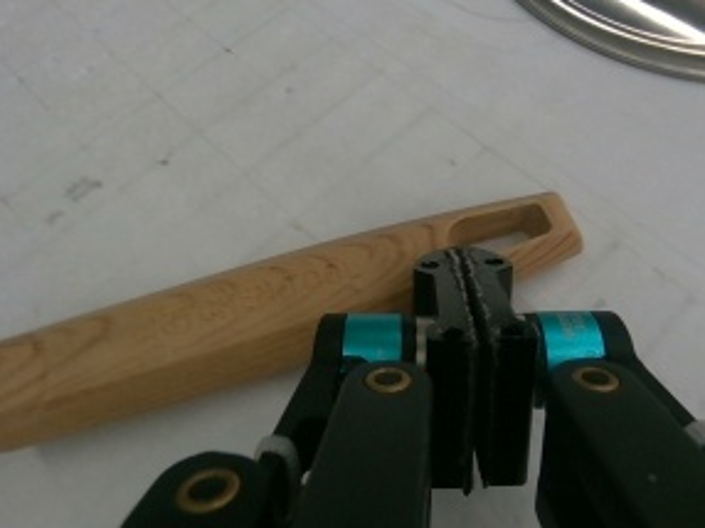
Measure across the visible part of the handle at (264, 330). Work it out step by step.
Physical size ≈ 2.2 cm
Opposite edges: (246, 267), (276, 371)
Apparent size = sqrt((276 - 246)^2 + (371 - 267)^2) = 108 px
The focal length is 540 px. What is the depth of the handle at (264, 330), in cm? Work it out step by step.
Depth = focal length * physical size / apparent size = 540 * 2.2 / 108 = 11.0 cm
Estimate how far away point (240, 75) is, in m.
0.151
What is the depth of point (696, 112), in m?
0.143
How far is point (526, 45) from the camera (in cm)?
15.4
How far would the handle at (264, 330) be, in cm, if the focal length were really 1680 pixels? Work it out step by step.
Depth = focal length * physical size / apparent size = 1680 * 2.2 / 108 = 34.2 cm
